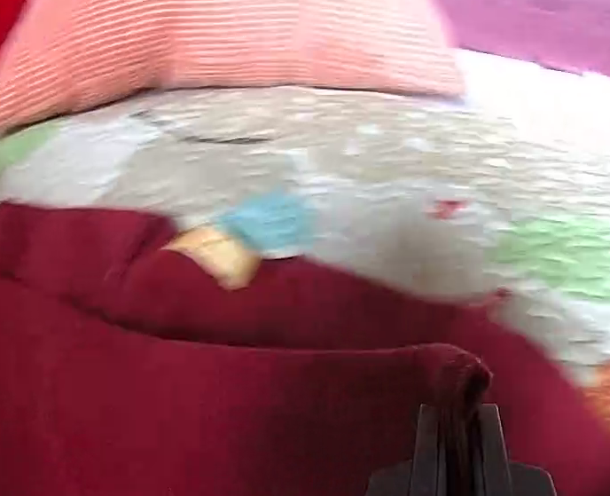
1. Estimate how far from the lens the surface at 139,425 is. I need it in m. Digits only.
0.197
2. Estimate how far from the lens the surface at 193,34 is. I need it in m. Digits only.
0.398
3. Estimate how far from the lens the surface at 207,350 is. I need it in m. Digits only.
0.212
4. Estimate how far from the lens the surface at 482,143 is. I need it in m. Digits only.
0.376
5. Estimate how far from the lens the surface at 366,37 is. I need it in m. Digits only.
0.396
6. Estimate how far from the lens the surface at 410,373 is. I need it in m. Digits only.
0.178
